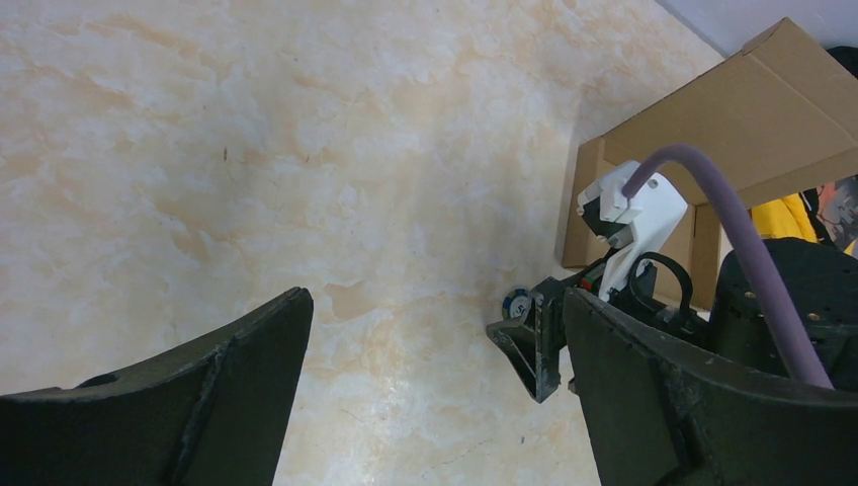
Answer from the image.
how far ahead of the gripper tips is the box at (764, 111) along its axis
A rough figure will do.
Roughly 10 inches

